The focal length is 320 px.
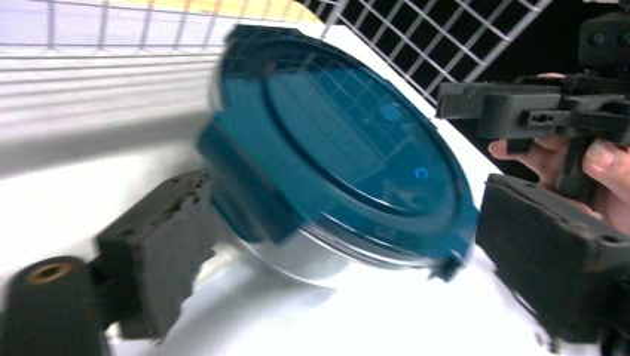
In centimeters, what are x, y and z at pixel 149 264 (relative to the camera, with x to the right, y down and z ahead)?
(-3.2, 1.6, 6.1)

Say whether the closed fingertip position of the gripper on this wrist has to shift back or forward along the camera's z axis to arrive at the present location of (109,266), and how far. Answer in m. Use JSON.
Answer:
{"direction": "back", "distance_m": 0.054}

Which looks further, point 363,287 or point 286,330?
point 363,287

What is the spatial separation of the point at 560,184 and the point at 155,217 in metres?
0.26

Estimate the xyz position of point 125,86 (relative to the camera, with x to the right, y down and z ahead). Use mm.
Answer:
(-113, -55, 190)

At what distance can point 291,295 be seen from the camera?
0.575 feet

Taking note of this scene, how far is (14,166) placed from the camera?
132 mm

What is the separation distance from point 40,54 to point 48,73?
1.6cm

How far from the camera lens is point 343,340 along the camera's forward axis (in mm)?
174

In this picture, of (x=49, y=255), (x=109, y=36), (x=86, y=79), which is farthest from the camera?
(x=109, y=36)

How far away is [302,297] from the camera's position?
17.8 centimetres

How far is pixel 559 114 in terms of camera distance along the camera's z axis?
170 millimetres

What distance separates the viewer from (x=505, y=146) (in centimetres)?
23.7

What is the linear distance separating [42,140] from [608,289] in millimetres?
204

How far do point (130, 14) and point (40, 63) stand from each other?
93 mm

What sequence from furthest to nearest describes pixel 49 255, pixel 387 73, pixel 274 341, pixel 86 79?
pixel 387 73 → pixel 86 79 → pixel 274 341 → pixel 49 255

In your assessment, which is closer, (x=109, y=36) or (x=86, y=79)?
(x=86, y=79)

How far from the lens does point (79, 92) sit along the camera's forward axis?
0.561ft

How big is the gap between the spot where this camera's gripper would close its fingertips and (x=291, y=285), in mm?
87

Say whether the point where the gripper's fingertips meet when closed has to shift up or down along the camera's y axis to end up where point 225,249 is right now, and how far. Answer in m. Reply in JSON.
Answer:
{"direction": "down", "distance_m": 0.028}

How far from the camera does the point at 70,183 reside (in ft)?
0.46

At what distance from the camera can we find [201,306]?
148 mm

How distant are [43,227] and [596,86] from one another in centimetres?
29.9

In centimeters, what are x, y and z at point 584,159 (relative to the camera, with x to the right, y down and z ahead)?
(16.5, -1.2, 19.5)

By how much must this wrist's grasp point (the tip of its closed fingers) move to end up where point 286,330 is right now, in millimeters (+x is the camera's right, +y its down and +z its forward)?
(-24, 69, 48)

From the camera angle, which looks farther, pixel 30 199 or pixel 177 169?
pixel 177 169

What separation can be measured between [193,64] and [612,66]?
11.26 inches
